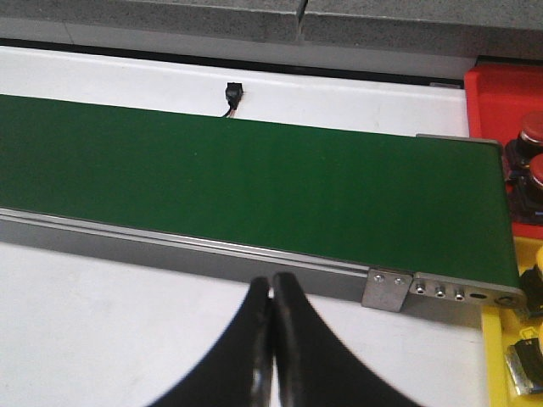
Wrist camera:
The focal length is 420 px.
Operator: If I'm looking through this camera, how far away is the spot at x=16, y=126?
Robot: 45.5 centimeters
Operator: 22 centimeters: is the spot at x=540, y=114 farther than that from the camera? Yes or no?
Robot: yes
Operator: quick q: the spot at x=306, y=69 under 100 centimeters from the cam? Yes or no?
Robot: yes
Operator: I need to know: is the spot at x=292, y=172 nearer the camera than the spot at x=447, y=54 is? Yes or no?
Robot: yes
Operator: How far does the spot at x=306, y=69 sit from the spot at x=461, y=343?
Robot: 39.5 centimeters
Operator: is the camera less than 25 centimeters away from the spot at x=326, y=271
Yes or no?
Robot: no
